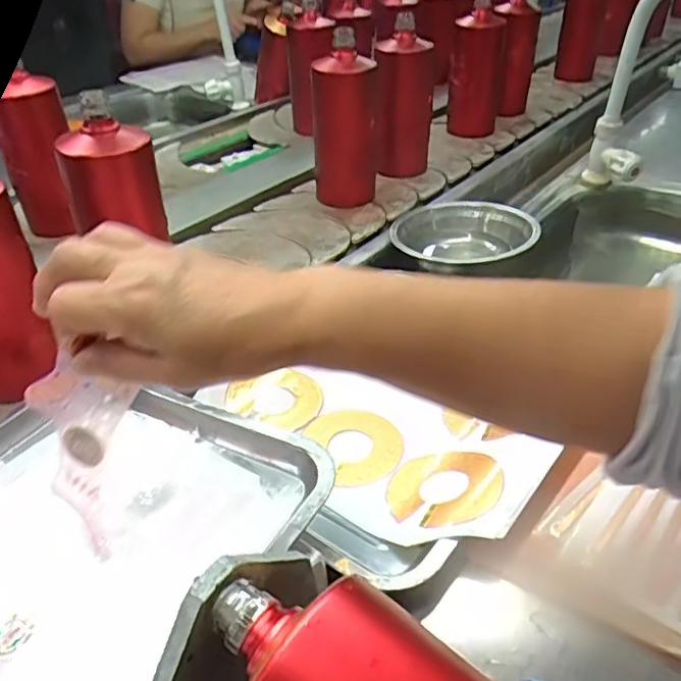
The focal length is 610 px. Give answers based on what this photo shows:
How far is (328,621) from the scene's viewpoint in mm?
233

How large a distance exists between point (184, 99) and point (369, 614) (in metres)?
1.51

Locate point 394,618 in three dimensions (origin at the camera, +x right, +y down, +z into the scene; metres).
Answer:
(0.021, 0.109, 0.240)

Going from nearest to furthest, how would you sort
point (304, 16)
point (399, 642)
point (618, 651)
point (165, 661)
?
point (399, 642)
point (165, 661)
point (618, 651)
point (304, 16)

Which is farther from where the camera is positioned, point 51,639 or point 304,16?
point 304,16

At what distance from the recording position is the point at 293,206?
2.793 feet

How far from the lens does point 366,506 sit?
1.453 feet

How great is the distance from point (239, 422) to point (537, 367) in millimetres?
225

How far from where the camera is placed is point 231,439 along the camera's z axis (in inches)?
17.02

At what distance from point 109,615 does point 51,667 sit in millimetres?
35

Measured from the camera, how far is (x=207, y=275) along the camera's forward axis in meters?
0.30

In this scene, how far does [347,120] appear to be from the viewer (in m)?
0.80

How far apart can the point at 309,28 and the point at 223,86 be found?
14.59 inches

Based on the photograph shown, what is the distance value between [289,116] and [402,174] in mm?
332

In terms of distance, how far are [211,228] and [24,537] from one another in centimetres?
50.4

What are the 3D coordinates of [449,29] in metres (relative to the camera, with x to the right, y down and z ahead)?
(0.183, -0.524, 1.033)

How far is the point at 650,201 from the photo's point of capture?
91.9 centimetres

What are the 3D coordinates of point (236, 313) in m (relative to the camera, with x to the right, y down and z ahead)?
(-0.048, -0.012, 0.283)

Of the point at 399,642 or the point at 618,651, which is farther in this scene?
the point at 618,651

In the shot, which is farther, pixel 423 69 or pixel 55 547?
pixel 423 69

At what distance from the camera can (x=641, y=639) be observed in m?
0.35

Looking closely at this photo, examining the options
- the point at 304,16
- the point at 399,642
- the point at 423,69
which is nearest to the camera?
the point at 399,642

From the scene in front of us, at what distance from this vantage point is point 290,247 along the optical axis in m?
0.76
